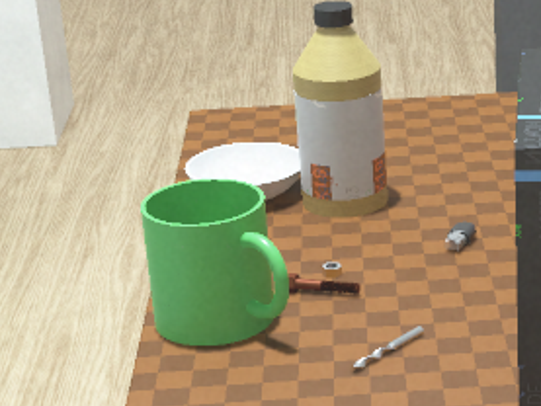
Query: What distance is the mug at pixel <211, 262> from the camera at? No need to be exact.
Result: 1.1 m.
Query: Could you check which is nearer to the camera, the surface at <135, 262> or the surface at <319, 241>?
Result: The surface at <319, 241>.
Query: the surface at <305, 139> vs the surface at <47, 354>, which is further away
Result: The surface at <47, 354>.
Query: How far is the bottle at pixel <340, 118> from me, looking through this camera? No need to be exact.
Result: 1.2 m.
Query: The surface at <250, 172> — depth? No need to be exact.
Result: 1.4 m.
